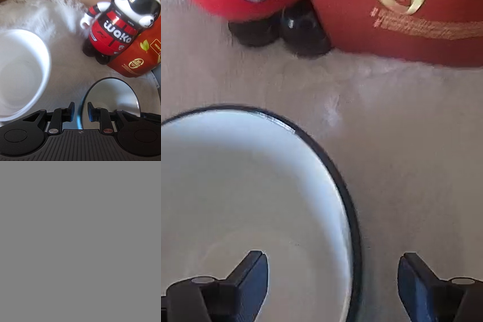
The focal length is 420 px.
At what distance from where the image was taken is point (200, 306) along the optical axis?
0.080 meters

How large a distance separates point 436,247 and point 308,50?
145 mm

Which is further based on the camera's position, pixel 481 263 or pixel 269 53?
pixel 269 53

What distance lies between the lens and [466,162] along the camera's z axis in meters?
0.209

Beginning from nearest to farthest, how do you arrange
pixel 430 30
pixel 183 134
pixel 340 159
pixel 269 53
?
pixel 183 134 < pixel 430 30 < pixel 340 159 < pixel 269 53

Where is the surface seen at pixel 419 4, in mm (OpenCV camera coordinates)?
(46, -75, 189)

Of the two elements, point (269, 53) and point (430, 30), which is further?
point (269, 53)

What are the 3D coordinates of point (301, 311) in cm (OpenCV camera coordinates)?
(-1.0, 7.5, 20.3)

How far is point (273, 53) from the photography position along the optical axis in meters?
0.278

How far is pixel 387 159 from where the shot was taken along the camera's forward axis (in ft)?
0.730

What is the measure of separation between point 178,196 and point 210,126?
43 millimetres

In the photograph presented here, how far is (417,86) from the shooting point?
0.236 m

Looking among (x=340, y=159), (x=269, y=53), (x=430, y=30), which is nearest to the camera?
(x=430, y=30)

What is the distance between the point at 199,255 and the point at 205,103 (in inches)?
4.39

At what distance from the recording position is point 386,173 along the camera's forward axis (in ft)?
0.720

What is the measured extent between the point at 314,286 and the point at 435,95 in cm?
12.2

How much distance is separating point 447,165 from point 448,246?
0.043m

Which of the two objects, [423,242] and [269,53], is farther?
[269,53]

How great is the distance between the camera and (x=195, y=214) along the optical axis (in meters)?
0.204

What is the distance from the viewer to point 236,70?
0.921ft

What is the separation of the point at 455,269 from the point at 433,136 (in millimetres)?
72

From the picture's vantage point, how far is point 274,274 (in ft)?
0.705

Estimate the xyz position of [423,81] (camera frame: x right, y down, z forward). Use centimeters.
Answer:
(5.8, -4.6, 23.5)
